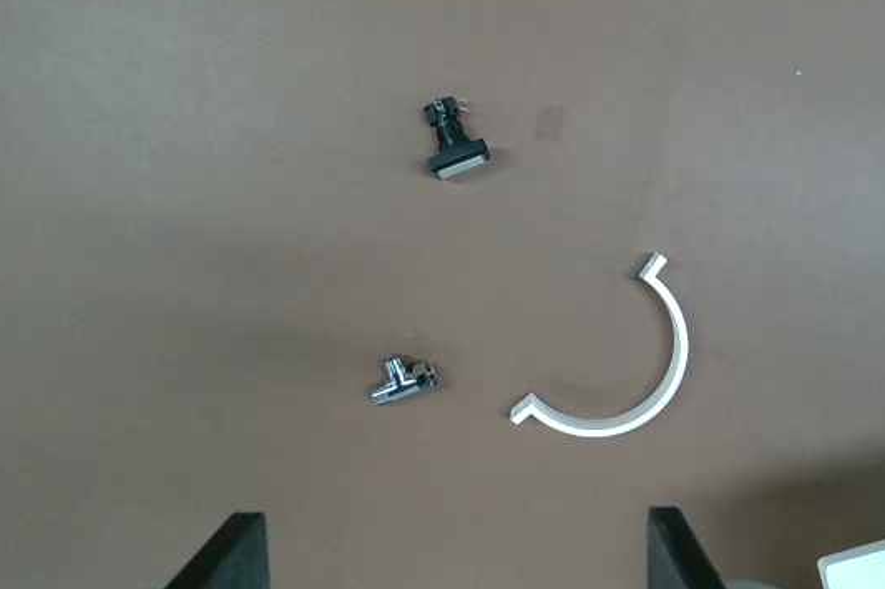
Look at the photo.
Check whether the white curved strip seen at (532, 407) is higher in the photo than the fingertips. yes
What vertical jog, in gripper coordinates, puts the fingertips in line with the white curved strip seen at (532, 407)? 0.083 meters down
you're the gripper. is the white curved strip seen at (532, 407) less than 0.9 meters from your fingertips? yes
